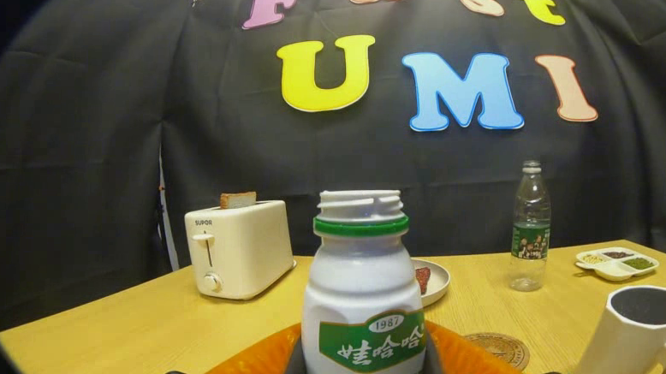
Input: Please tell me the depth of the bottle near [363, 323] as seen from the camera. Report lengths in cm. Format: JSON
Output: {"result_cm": 8.9}
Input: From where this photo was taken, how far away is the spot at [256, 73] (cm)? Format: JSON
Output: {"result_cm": 88.2}
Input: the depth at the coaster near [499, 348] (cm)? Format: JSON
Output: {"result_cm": 19.7}
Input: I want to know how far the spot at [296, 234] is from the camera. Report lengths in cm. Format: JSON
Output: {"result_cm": 82.4}
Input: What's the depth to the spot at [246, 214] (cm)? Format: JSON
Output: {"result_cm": 43.4}
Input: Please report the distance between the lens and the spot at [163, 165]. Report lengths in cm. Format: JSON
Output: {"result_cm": 89.7}
